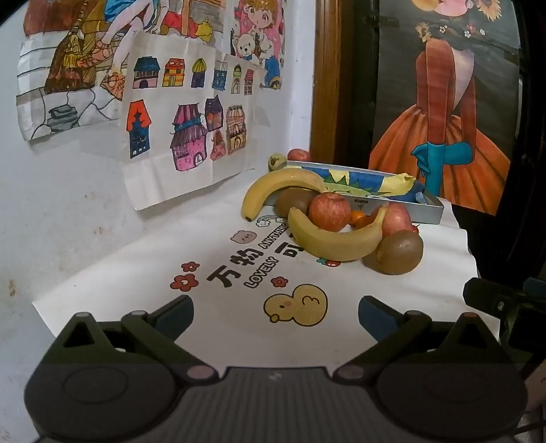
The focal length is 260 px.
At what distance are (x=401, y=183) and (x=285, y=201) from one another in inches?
14.93

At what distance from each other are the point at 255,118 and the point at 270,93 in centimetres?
10.4

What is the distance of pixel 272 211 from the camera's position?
17.99 inches

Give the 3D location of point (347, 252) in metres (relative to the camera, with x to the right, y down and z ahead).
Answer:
(0.090, 0.037, 0.302)

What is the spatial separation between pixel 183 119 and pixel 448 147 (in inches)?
35.17

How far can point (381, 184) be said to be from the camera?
633 mm

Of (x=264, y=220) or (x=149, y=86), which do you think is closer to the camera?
(x=149, y=86)

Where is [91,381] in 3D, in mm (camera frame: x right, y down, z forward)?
(-45, 38, 42)

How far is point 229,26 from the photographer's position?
0.397 m

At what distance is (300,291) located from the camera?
26.8cm

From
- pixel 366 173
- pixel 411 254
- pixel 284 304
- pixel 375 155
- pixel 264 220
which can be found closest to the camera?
pixel 284 304

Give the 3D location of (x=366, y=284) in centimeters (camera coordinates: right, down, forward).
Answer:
(10.8, 7.3, 27.8)

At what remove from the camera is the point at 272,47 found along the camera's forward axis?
0.555 meters

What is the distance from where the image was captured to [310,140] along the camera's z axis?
2.549 feet

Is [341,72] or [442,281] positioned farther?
[341,72]

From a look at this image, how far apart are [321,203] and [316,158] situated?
452 millimetres

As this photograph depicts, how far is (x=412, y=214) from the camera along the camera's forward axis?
1.380ft

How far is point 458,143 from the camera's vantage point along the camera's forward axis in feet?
2.437

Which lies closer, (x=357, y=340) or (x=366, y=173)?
(x=357, y=340)

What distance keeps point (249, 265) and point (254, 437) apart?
272 millimetres

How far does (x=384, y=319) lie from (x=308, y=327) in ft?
0.427

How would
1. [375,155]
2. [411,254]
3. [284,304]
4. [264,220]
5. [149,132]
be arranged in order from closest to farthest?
1. [284,304]
2. [411,254]
3. [149,132]
4. [264,220]
5. [375,155]

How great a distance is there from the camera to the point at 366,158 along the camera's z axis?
0.926 metres
